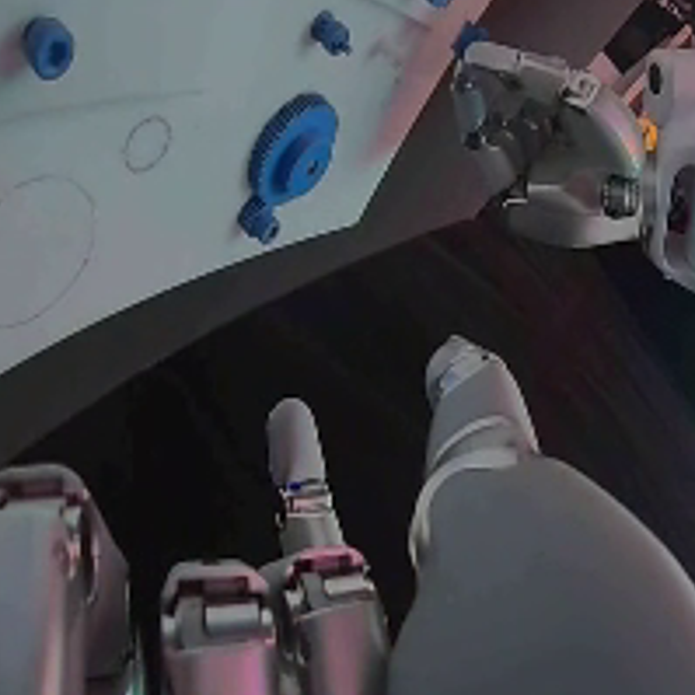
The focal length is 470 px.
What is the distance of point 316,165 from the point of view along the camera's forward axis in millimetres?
291

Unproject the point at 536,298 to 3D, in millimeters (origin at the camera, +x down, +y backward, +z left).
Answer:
(-167, -1658, -680)

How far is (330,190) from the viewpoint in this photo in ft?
1.221

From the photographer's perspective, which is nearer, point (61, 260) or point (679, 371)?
point (61, 260)

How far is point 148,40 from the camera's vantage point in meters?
0.163

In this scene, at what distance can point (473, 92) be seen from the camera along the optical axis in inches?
12.64

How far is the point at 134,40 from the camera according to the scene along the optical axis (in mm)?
158

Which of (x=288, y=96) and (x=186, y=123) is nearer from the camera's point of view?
(x=186, y=123)

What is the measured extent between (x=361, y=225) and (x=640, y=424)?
68.73 inches

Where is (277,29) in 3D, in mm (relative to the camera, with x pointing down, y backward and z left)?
(-123, -217, 36)

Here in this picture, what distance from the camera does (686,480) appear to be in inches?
68.83

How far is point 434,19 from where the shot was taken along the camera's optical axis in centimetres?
28.8

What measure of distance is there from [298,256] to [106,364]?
0.188 m

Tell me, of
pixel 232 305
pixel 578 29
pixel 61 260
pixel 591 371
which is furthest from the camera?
pixel 591 371

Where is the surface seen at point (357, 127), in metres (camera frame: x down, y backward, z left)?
(-0.128, -0.337, -0.005)

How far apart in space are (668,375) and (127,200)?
102.98 inches

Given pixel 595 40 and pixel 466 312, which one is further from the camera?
pixel 466 312

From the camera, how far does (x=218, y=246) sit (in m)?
0.303

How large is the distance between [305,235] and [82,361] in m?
0.193

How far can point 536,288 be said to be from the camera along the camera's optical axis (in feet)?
5.556

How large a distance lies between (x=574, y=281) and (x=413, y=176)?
172.1 centimetres

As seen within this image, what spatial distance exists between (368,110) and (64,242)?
21.2 centimetres

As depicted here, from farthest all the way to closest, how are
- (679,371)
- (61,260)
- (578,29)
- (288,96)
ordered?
(679,371), (578,29), (288,96), (61,260)
